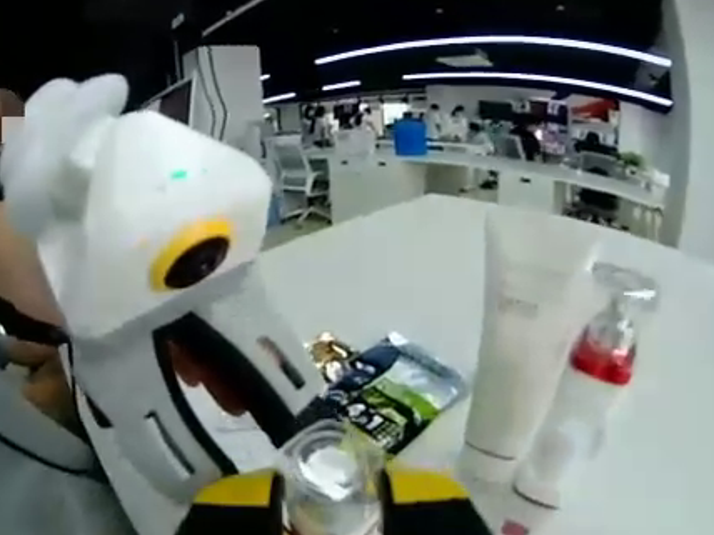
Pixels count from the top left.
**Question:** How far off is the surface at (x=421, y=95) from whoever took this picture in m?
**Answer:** ~5.23 m

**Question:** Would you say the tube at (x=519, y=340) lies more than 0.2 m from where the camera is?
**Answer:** No

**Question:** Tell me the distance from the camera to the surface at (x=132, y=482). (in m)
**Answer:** ~0.20 m

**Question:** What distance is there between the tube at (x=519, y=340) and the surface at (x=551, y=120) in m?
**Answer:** ~5.15 m

